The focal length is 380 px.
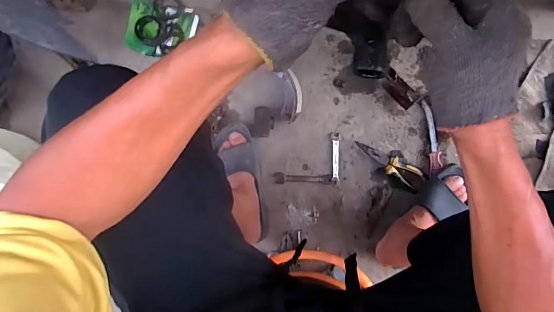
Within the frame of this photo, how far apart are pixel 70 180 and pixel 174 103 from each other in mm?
102

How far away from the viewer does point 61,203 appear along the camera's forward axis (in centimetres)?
33.3

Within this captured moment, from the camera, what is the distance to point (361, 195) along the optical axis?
2.813 feet

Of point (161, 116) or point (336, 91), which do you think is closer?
point (161, 116)

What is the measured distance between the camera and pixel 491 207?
30.5 cm

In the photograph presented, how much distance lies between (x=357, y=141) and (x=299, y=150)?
0.14 metres

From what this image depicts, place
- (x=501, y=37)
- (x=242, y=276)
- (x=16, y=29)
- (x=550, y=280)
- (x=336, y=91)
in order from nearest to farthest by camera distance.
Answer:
1. (x=501, y=37)
2. (x=550, y=280)
3. (x=16, y=29)
4. (x=242, y=276)
5. (x=336, y=91)

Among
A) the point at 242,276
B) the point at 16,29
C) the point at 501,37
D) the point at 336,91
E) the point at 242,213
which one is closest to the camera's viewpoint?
the point at 501,37

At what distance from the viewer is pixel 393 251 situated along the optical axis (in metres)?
0.75

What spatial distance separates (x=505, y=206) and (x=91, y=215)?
35.3 cm

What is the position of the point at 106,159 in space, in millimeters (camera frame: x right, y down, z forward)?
(-132, 3, 327)

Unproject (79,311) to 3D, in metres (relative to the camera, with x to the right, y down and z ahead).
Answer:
(-0.152, 0.123, 0.327)

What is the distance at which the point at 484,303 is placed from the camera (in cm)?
34.5

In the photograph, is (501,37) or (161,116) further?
(161,116)

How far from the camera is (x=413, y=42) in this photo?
301 millimetres

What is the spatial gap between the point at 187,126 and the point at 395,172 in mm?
596

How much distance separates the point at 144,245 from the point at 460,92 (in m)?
0.38

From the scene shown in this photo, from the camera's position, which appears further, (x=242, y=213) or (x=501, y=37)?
(x=242, y=213)

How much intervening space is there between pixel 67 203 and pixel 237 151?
559 mm

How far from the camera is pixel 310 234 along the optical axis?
88.6cm

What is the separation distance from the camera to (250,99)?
0.91 m

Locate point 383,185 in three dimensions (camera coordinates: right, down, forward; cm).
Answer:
(24.4, 6.7, 83.4)

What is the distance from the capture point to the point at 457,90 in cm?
26.6
